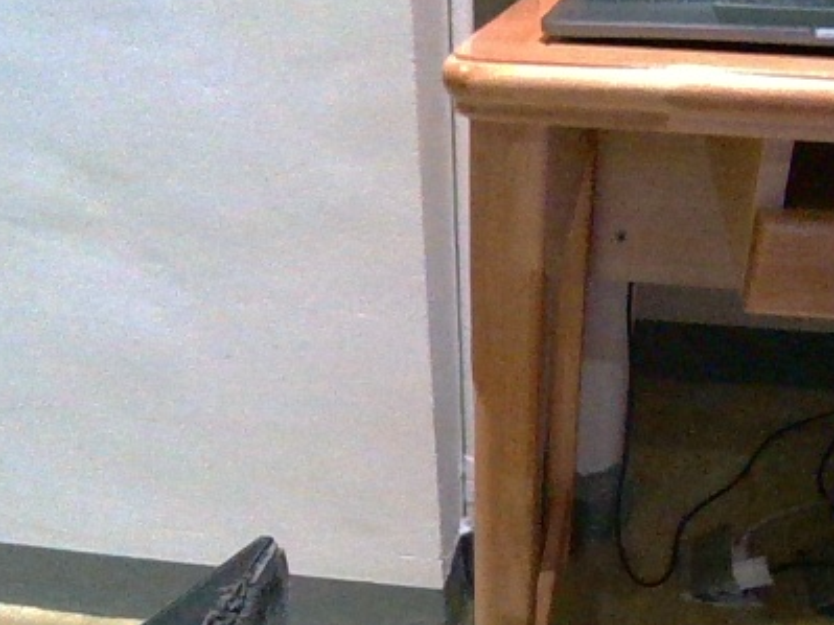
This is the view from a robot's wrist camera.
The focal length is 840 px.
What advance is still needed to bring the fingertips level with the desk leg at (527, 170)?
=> 30.9cm
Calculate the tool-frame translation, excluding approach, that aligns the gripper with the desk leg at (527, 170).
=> 1.5cm left, 3.1cm down
